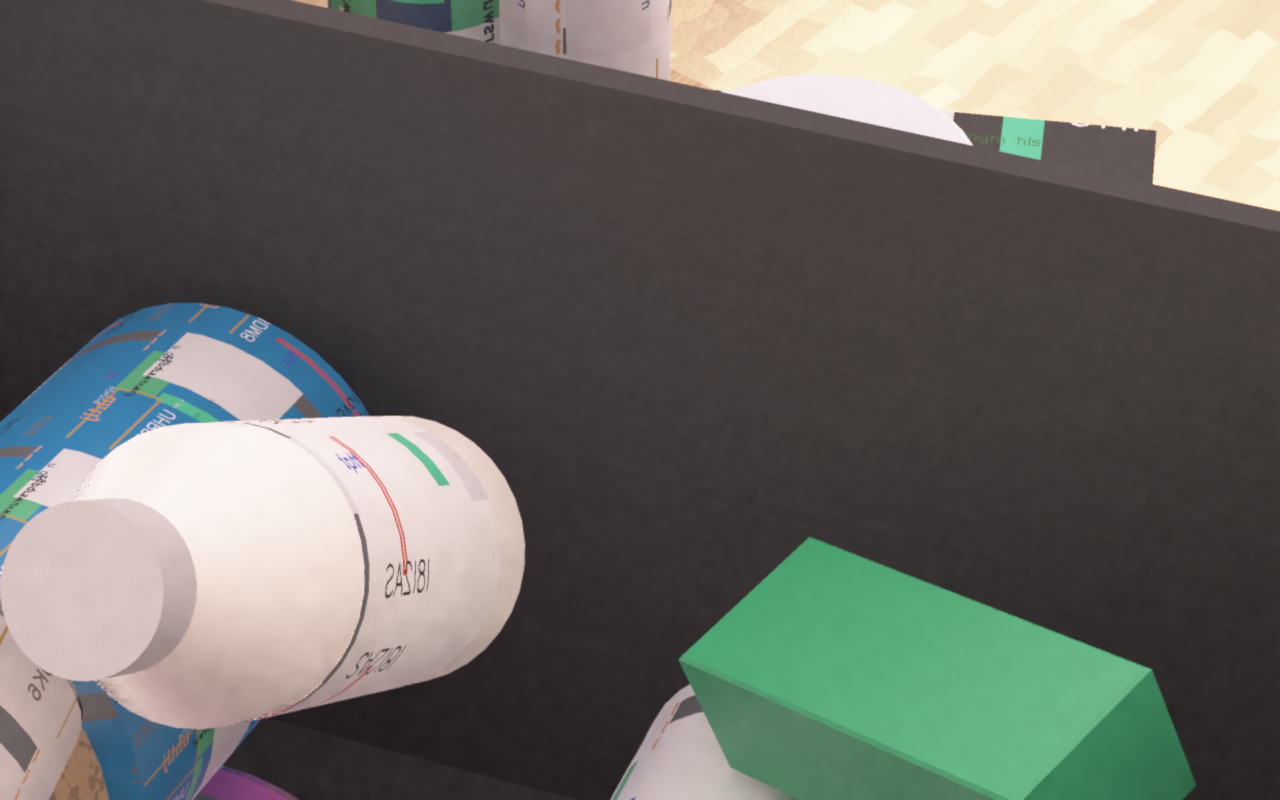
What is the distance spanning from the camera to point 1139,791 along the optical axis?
0.671m

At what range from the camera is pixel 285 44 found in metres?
0.766

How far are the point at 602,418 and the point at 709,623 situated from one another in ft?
0.199

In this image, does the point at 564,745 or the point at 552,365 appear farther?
the point at 564,745

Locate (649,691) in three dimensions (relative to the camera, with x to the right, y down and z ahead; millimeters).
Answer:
(2, 68, 856)

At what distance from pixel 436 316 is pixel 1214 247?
0.178 meters

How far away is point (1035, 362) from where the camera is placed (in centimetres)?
75.2

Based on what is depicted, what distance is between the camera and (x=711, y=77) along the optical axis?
213.3 cm

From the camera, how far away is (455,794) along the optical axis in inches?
35.08

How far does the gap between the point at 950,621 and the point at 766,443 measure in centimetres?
10.7

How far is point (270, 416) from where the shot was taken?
2.525 feet

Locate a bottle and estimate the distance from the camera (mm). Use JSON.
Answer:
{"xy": [268, 566], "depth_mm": 631}

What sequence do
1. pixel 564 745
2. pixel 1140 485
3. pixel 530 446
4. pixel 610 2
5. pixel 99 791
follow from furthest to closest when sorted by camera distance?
1. pixel 610 2
2. pixel 564 745
3. pixel 530 446
4. pixel 1140 485
5. pixel 99 791

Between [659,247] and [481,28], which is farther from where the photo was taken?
[481,28]

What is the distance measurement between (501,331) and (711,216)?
2.57 inches

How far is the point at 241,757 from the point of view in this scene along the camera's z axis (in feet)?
2.952

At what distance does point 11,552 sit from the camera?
61.3cm

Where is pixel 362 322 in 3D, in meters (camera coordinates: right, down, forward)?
(-0.061, -0.017, 0.810)
